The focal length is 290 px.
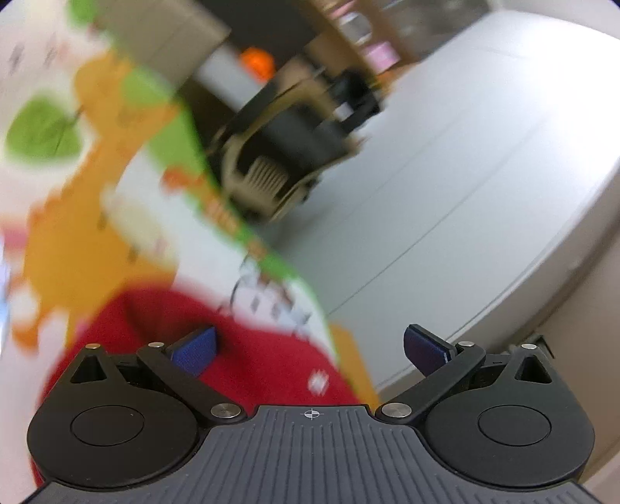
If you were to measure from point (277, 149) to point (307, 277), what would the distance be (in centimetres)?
61.0

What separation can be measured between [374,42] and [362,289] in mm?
1646

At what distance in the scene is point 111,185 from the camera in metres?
0.341

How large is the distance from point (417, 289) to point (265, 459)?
1.011 m

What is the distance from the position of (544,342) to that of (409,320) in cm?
71.2

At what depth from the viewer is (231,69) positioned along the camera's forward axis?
1084mm

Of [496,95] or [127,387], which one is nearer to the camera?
[127,387]

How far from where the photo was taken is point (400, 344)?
3.054 ft

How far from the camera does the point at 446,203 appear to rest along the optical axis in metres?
1.031

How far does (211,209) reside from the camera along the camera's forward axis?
61.8 cm

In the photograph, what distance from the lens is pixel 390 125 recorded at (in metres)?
1.469

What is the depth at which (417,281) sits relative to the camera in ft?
3.244

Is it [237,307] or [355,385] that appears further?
[355,385]

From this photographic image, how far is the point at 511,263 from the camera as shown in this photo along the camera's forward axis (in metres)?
0.769

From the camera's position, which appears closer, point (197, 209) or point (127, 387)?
point (127, 387)

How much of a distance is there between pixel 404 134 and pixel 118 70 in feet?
4.343

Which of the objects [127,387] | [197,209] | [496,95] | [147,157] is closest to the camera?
[127,387]

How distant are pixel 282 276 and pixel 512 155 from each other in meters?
0.996

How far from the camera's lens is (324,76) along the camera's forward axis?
1666 mm

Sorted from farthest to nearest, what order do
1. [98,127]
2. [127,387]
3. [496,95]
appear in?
[496,95], [98,127], [127,387]

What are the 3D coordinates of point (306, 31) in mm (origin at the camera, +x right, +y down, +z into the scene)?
(-33, -1333, 1343)

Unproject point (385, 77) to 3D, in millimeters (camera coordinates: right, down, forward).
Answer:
(481, -1173, 1600)

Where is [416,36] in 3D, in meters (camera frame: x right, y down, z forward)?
(0.733, -1.537, 1.499)
